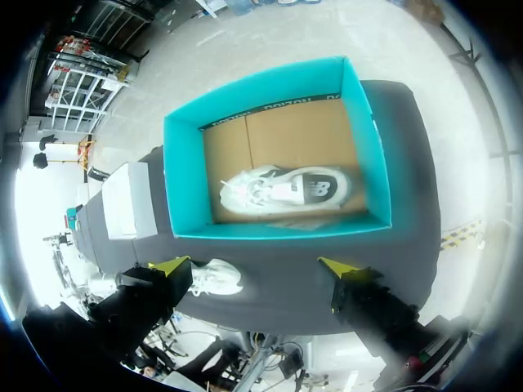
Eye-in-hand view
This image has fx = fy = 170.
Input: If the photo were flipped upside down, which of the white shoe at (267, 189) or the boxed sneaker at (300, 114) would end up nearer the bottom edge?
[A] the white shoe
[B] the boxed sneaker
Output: B
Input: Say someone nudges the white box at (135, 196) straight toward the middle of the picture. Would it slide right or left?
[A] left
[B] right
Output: B
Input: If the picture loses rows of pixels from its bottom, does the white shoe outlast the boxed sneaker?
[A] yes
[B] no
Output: B
